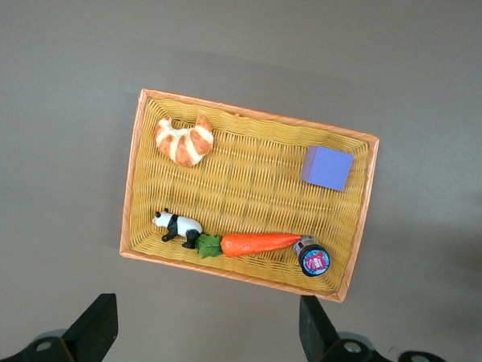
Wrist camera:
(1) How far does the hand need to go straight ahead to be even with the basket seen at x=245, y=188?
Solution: roughly 41.2 centimetres
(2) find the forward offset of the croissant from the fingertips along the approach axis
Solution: roughly 36.8 centimetres
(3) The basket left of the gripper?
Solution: nope
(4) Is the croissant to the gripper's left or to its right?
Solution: left
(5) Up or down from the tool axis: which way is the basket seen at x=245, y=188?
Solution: up
